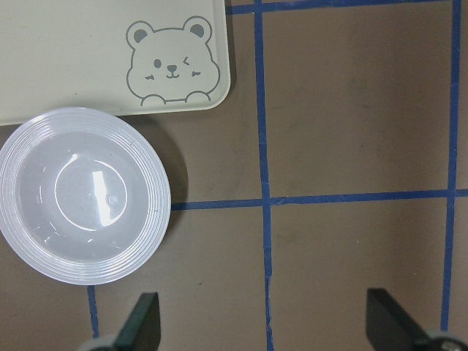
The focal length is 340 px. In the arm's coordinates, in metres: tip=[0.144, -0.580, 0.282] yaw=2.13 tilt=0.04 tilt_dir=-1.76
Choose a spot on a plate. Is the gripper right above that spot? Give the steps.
Plate: at (14, 190)
Spot straight below the gripper: (251, 201)
Offset right in the image ≈ -0.293 m
Offset up in the image ≈ 0.023 m
Image right, in the arm's axes = (cos(yaw), sin(yaw)) = (cos(2.13), sin(2.13)) = (-0.531, 0.848)
Image up, in the arm's axes = (-sin(yaw), cos(yaw)) = (-0.848, -0.531)
Move = offset right · image right + offset up · image up = -0.293 · (-0.531, 0.848) + 0.023 · (-0.848, -0.531) = (0.136, -0.261) m
New position = tip + move = (0.144, -0.580) + (0.136, -0.261) = (0.280, -0.841) m
Distance to move = √(0.136² + (-0.261)²) = 0.294 m
Lined up (within 0.02 m)? 0.294 ≥ 0.02, so no
